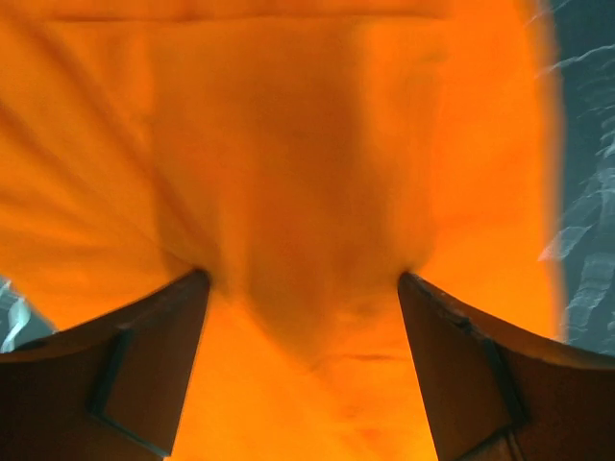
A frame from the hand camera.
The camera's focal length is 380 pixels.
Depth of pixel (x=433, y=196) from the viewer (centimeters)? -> Pixel (x=433, y=196) sits about 14.6 cm away.
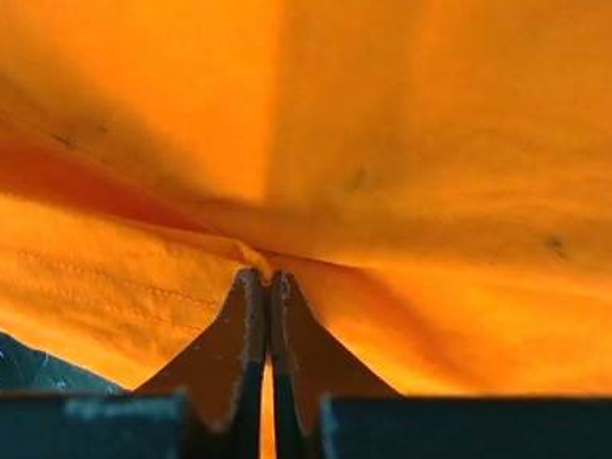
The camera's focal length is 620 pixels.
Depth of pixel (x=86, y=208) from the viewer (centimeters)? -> Pixel (x=86, y=208) sits about 17.2 cm away.
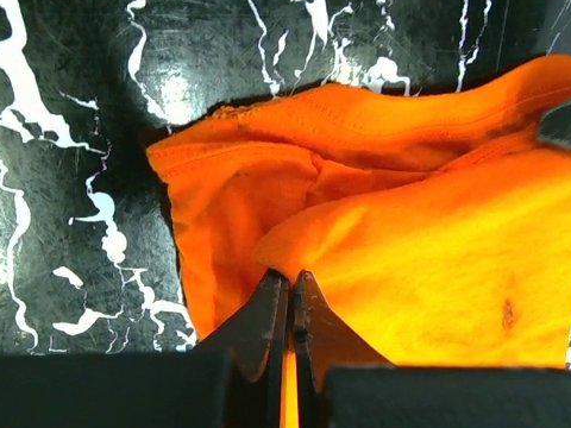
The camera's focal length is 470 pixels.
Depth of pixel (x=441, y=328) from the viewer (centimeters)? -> Pixel (x=441, y=328) sits about 21.8 cm away.
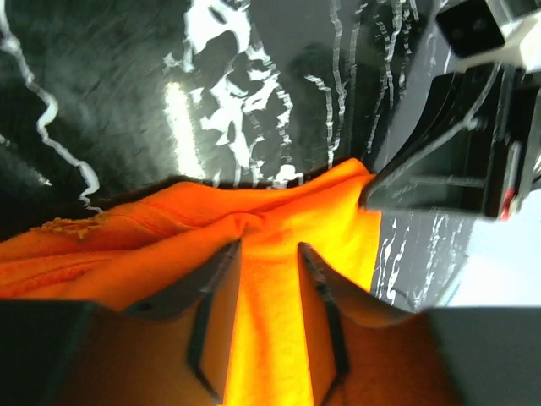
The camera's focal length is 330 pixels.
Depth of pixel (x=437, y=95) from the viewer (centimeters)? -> Pixel (x=437, y=95) sits about 23.5 cm away.
